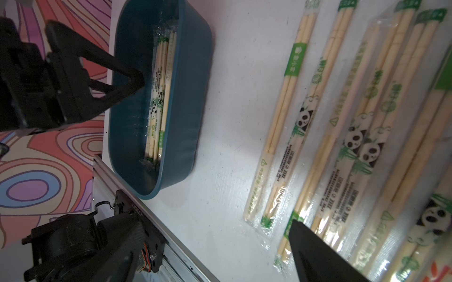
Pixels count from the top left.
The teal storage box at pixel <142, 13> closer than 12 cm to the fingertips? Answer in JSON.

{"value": false}

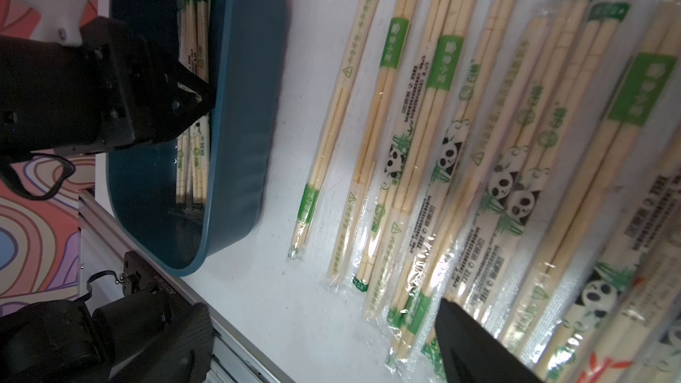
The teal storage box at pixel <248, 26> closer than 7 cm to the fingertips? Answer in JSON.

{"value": false}

